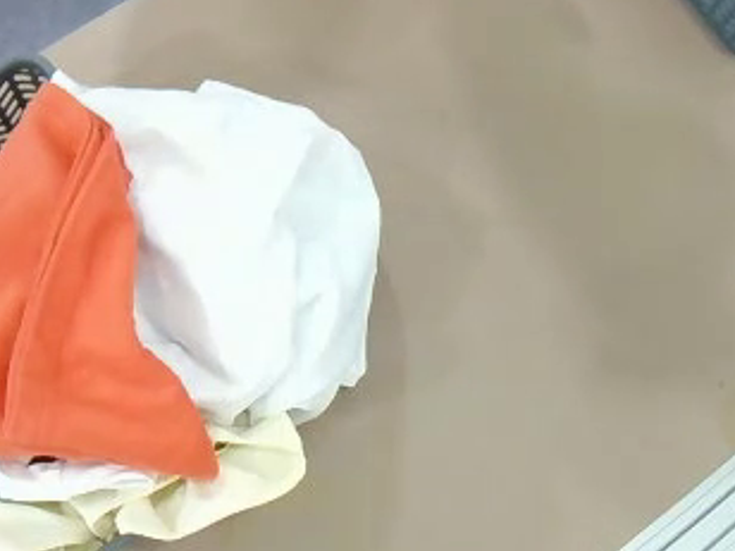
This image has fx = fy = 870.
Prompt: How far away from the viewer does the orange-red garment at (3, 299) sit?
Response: around 0.438 meters

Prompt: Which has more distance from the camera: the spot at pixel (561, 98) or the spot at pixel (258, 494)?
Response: the spot at pixel (561, 98)

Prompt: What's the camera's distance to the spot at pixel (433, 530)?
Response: around 0.612 meters

